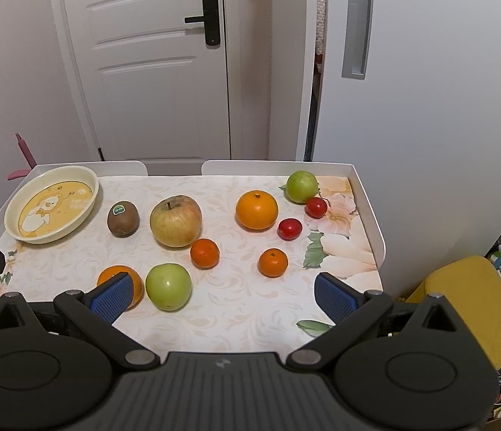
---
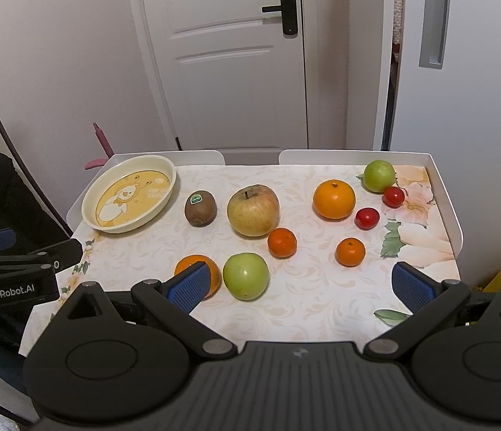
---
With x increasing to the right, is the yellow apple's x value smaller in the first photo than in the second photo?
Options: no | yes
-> yes
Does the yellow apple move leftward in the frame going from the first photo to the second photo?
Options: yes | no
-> no
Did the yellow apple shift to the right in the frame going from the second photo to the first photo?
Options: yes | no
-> no
